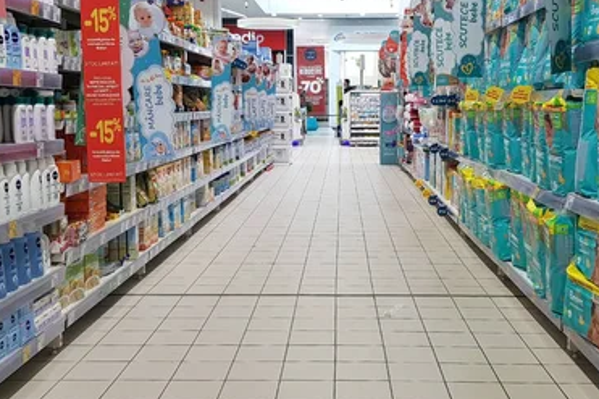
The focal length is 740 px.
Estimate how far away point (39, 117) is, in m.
3.703
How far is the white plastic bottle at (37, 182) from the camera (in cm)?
367.6
